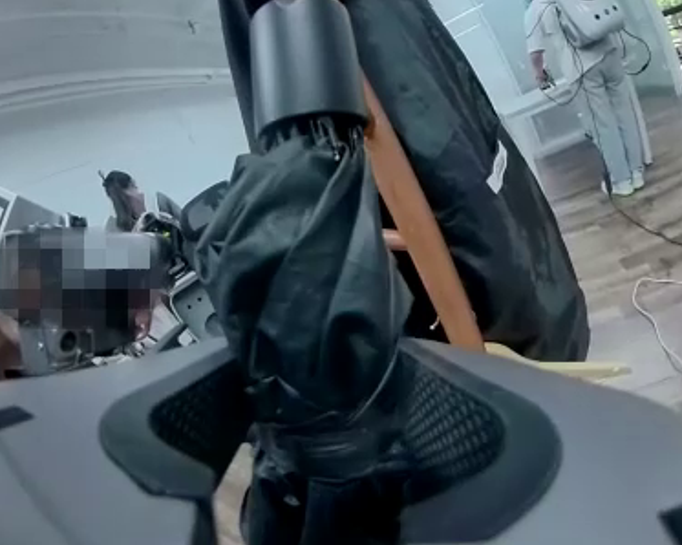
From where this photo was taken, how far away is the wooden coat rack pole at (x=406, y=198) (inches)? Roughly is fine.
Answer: Around 8 in.
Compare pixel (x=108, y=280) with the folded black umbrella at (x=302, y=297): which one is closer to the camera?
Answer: The folded black umbrella at (x=302, y=297).
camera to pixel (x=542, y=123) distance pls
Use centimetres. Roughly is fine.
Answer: Around 246 cm.
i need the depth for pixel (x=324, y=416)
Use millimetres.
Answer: Around 100 mm.
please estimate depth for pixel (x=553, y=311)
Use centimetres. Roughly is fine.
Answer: Around 26 cm.
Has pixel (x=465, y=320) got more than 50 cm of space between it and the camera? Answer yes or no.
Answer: No.
